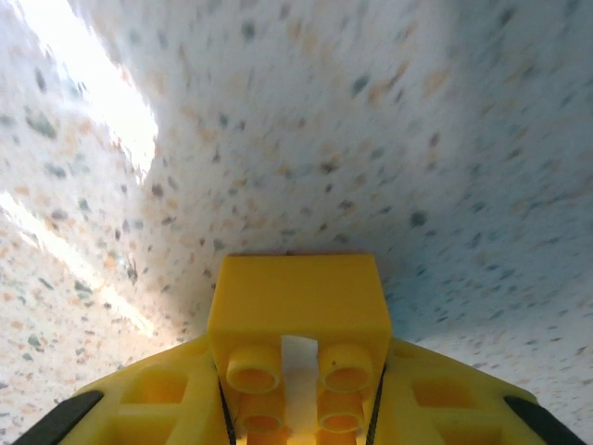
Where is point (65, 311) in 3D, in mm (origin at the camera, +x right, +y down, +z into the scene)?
(-54, 21, 84)

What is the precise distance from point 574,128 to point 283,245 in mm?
59

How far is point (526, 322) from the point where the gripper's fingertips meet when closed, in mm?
62

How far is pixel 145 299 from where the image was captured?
0.08 m

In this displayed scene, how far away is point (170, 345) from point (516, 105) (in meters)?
0.09

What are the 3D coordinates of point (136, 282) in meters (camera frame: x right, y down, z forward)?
(-0.036, 0.013, 0.080)

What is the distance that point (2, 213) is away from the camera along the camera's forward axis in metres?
0.07

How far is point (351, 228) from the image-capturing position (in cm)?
7.5

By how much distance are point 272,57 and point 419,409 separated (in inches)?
2.35

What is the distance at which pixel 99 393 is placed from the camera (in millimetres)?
61

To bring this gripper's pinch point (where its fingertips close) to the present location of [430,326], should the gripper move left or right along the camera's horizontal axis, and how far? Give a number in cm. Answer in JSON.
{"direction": "right", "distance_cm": 3.4}

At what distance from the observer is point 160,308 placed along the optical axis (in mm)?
85

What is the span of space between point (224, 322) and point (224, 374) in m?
0.01

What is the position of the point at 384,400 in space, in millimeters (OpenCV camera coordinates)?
(15, 30, 61)

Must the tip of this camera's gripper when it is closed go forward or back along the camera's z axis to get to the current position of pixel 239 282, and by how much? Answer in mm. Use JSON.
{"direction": "back", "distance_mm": 22}

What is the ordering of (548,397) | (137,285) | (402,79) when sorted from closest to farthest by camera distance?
(402,79), (137,285), (548,397)

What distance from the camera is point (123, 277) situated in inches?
3.11

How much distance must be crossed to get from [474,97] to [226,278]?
0.06m

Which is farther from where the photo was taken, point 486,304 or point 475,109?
point 486,304

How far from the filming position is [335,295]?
0.07m

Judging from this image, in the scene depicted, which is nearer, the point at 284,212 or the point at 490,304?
the point at 284,212

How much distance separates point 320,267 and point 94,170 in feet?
0.15

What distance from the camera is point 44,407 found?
10.8cm

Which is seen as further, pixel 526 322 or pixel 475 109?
pixel 526 322

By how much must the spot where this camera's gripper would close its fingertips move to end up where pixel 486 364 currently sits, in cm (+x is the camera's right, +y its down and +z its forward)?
(5.6, 0.9, 1.5)

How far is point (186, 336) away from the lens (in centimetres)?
9.2

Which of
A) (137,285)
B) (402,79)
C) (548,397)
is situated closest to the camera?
(402,79)
